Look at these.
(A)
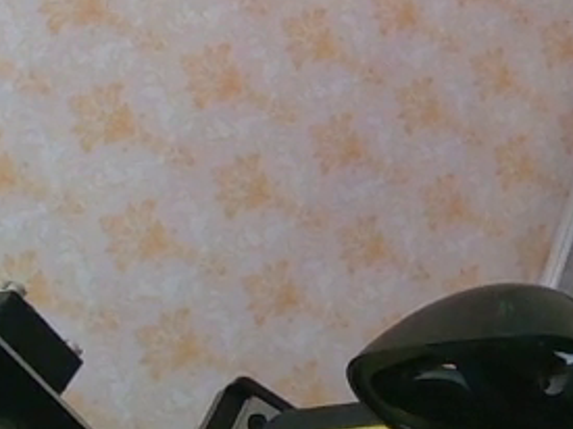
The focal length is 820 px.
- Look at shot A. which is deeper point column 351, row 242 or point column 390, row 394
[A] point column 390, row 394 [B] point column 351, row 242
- B
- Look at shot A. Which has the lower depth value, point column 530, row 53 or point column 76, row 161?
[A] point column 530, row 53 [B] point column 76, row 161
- B
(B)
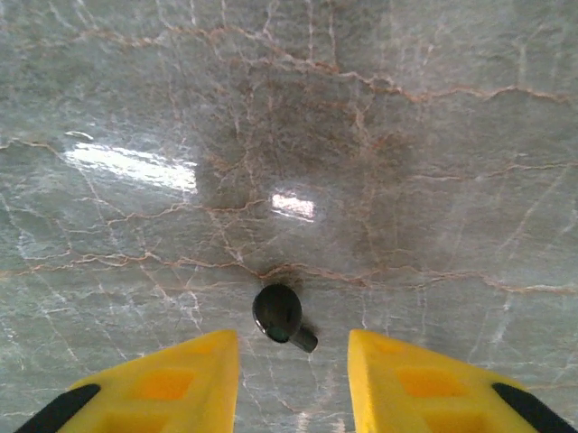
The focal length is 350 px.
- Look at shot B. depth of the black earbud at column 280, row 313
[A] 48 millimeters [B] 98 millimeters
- B
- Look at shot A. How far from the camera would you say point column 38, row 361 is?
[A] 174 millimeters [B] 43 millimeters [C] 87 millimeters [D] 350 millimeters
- A
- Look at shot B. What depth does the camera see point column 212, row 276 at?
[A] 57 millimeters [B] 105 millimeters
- B
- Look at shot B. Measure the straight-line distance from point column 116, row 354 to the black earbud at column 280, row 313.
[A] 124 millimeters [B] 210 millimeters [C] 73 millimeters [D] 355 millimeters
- C
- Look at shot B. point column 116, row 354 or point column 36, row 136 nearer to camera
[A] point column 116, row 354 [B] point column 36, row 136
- B
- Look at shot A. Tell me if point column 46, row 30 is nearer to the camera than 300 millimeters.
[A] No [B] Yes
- A
